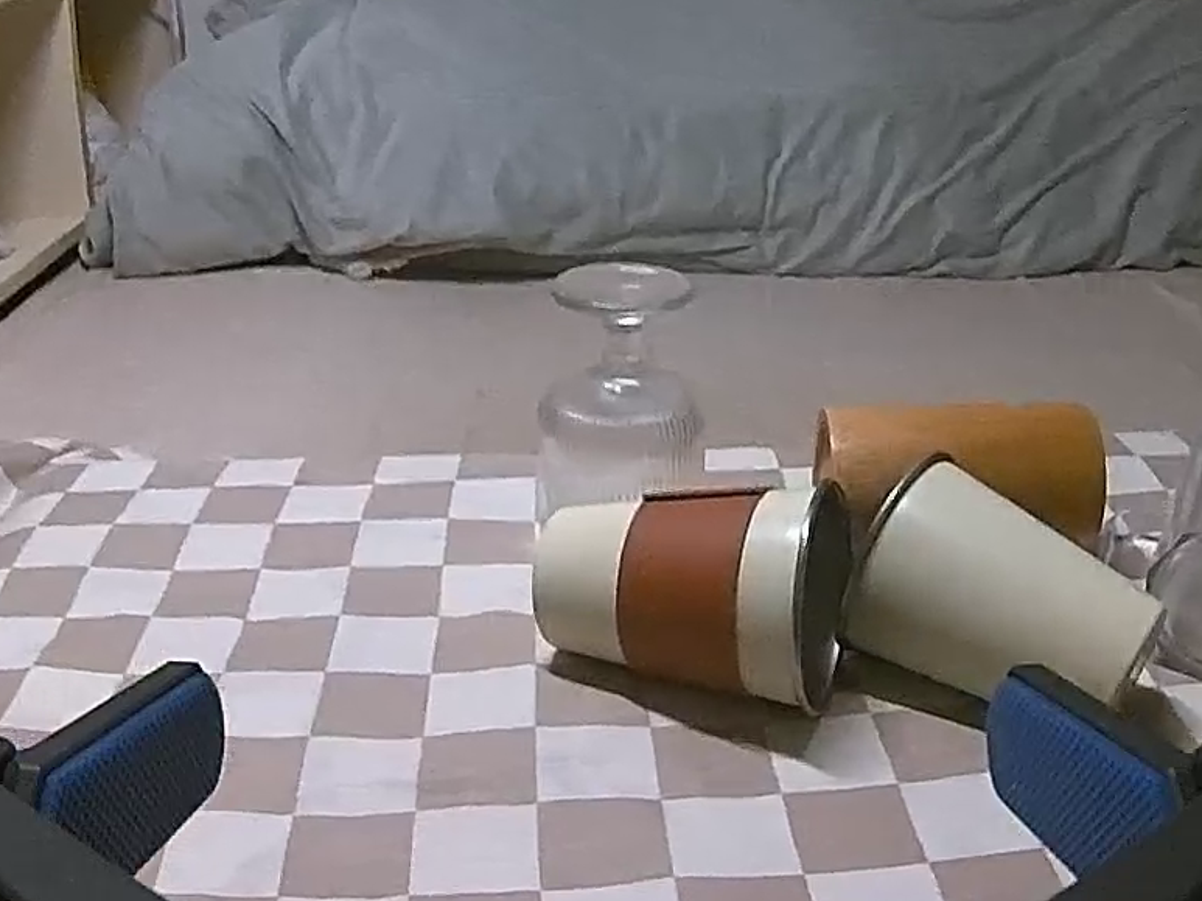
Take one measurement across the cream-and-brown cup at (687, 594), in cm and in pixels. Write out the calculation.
Physical span ≈ 6.8 cm
Edge pixels: (673, 680), (705, 492)
Span in the image = √((705 - 673)² + (680 - 492)²) = 191 px
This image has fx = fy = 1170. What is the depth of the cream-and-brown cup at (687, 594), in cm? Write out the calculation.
Depth = focal length · physical span / span in the image = 1170 · 6.8 / 191 = 41.7 cm
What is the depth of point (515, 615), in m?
0.469
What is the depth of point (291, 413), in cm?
81.5
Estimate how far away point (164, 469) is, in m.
0.576
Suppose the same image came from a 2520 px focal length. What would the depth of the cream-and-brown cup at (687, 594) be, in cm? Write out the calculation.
Depth = focal length · physical span / span in the image = 2520 · 6.8 / 191 = 89.7 cm
